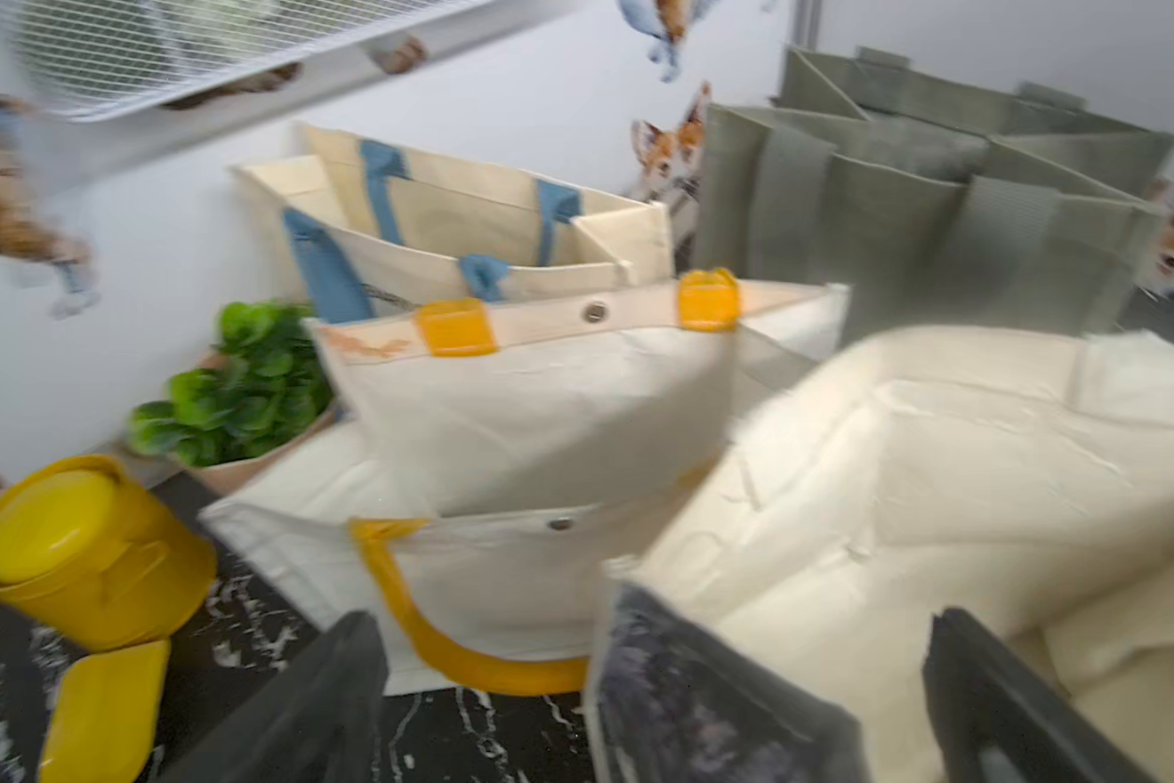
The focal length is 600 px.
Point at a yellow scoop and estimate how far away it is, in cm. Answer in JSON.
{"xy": [100, 742], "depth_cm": 38.6}
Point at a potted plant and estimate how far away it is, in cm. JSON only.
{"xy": [242, 408], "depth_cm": 41.2}
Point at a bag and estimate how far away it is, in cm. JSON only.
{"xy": [1161, 508], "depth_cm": 27.8}
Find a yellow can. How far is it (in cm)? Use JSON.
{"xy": [76, 549], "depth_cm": 37.9}
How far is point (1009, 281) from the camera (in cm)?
31.3
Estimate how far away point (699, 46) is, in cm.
79.7
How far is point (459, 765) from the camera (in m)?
0.388
